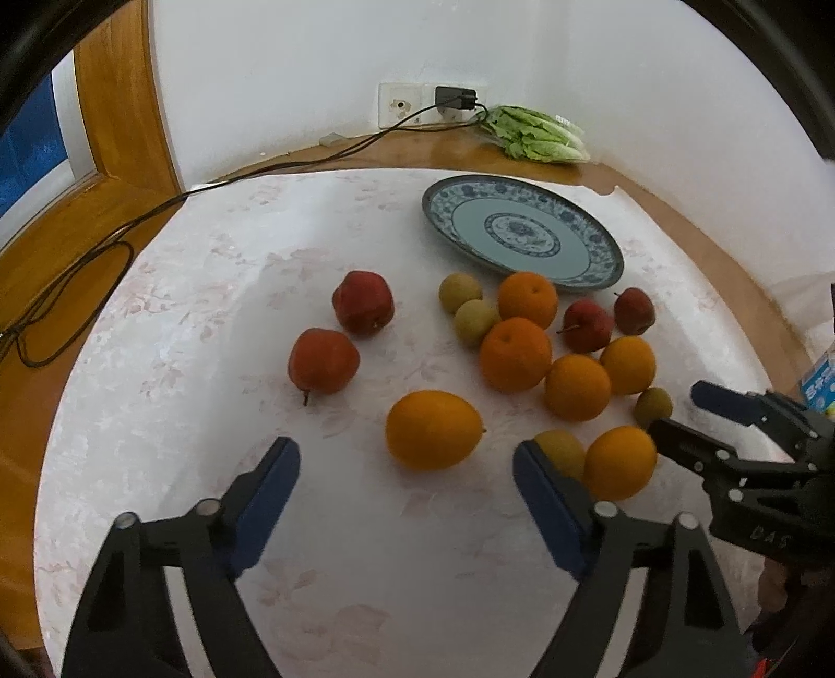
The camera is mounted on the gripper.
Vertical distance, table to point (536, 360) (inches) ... 1.0
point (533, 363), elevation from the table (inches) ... 1.0
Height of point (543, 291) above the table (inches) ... 1.2
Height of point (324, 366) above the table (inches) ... 1.0
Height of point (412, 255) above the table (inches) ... 0.0
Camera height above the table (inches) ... 5.2
